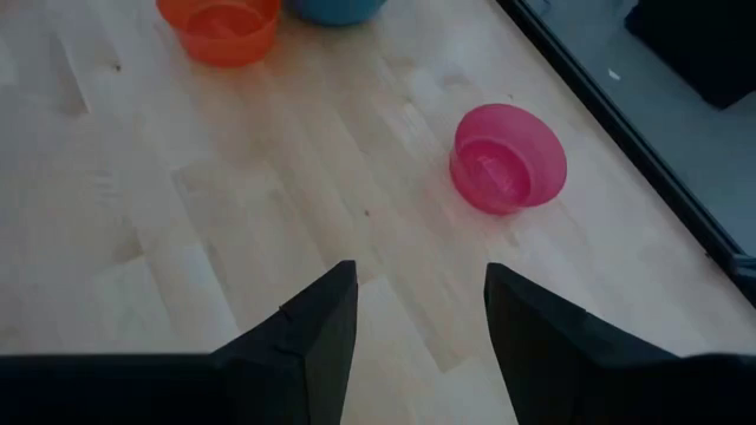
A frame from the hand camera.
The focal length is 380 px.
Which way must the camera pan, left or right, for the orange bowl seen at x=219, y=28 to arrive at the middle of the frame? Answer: left
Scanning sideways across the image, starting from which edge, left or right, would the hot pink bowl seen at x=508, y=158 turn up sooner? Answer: right
